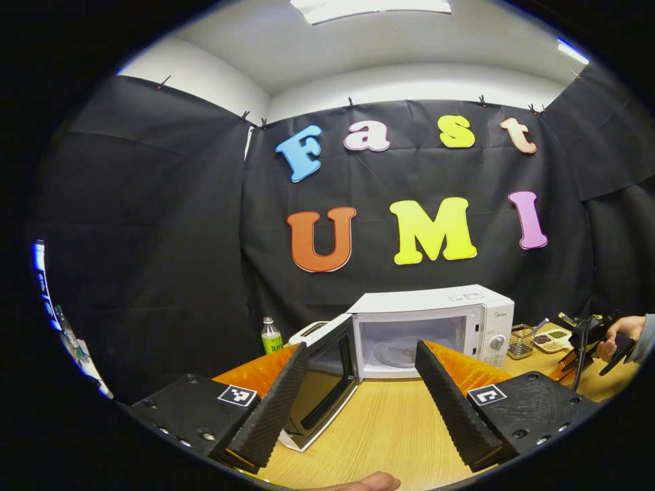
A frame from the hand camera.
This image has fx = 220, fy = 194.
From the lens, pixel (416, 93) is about 946 millimeters away.
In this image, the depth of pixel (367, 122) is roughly 975 millimeters.
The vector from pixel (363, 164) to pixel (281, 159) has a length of 442 millimeters.
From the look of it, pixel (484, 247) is 701 millimeters from the camera.
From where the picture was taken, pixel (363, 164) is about 941 millimeters away.
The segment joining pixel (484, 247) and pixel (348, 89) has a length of 1336 millimeters.
